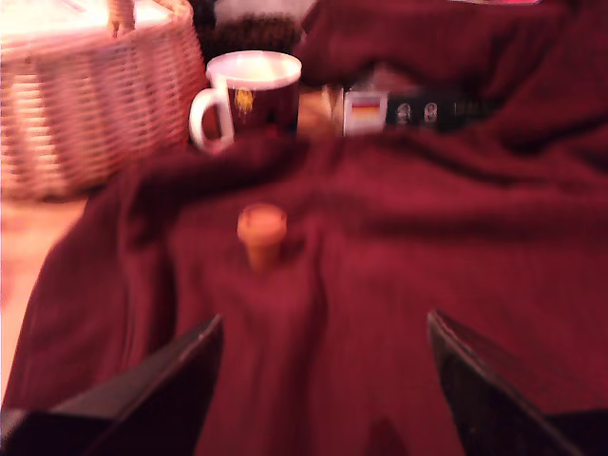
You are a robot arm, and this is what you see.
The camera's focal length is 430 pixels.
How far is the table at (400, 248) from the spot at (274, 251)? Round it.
4 inches
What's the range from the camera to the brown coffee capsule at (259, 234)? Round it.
10 inches
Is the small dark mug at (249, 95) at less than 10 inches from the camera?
No
